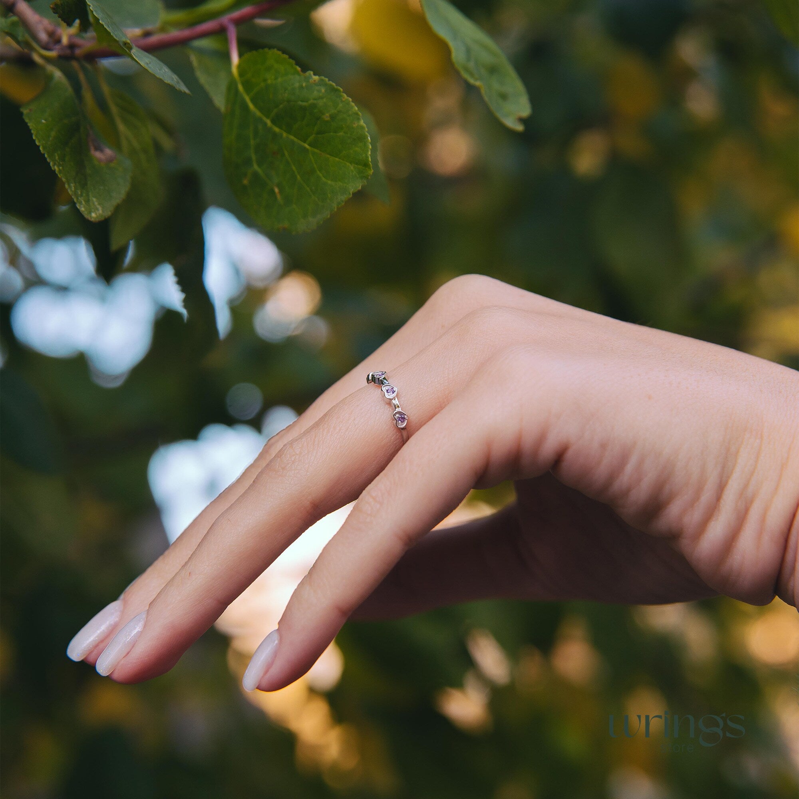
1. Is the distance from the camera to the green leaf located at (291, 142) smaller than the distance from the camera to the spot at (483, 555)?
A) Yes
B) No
A
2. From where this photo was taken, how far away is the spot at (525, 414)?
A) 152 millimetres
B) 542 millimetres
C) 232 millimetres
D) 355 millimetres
C
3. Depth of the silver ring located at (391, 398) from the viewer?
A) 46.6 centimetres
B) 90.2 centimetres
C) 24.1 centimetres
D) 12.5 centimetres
C
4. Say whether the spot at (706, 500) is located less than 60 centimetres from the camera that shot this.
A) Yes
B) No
A
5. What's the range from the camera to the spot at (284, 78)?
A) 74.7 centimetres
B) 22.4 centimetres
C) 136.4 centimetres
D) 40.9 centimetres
B
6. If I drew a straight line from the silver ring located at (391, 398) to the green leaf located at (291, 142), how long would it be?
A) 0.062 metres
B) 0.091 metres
A
